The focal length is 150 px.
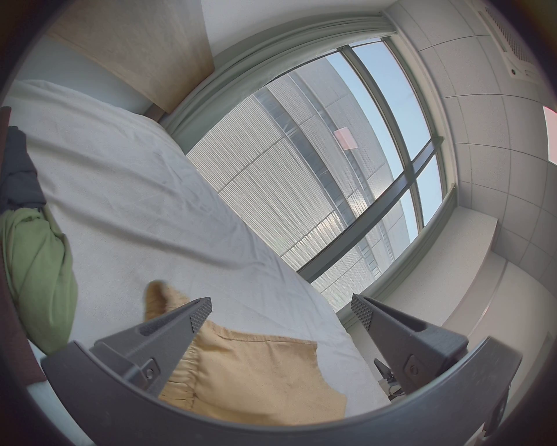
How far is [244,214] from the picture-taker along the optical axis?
107.3 centimetres

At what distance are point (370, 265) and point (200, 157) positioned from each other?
187.3cm

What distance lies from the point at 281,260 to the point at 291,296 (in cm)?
39.5

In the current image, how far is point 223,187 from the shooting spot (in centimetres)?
97.9

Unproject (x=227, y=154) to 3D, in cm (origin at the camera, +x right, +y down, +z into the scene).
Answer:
(-33.7, -45.8, 92.1)

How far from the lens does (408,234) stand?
5.002 feet

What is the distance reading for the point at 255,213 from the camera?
3.587 ft

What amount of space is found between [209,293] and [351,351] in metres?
0.956

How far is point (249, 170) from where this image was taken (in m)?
0.994

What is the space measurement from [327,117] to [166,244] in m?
1.310

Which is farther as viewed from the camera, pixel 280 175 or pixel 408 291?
pixel 408 291

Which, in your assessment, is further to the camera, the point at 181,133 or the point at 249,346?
the point at 181,133

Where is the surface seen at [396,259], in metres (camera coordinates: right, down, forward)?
(1.422, 0.432, 1.486)

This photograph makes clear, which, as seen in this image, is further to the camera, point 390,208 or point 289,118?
point 390,208

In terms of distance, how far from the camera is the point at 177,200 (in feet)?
1.250

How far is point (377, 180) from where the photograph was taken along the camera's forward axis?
128.7 centimetres

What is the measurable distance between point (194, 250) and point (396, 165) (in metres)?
1.892

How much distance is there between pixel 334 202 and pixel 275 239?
593 millimetres

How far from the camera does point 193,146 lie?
78.8 cm

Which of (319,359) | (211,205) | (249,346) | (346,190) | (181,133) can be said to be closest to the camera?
(249,346)

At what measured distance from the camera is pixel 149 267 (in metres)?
0.178

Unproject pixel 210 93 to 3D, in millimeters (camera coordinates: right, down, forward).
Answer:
(-390, -743, 648)

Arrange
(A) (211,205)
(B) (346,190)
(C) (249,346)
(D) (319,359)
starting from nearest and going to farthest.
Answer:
(C) (249,346) < (D) (319,359) < (A) (211,205) < (B) (346,190)
